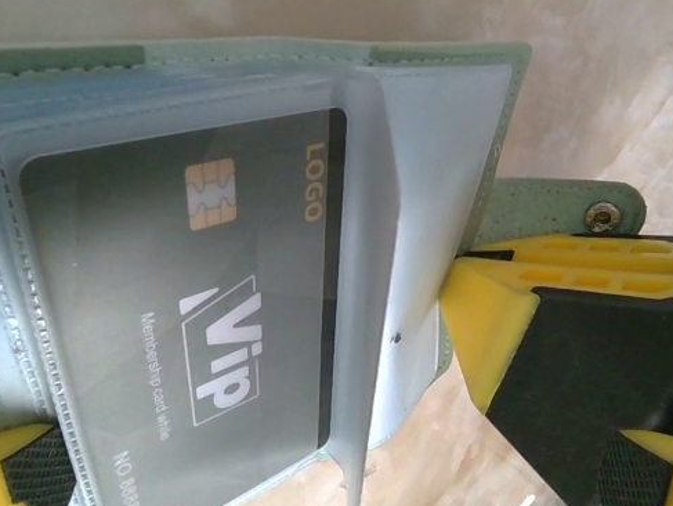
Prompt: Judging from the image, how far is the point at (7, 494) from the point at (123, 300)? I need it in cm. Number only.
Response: 3.2

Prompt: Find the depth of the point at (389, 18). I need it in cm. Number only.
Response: 11.8

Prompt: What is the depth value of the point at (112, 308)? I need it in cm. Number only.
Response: 8.7

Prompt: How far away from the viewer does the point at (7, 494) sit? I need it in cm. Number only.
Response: 7.7

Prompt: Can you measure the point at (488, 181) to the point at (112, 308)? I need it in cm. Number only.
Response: 10.8

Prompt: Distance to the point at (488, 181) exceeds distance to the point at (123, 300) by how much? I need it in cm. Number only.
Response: 6.7

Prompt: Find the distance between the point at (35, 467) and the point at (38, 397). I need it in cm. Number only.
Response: 1.1

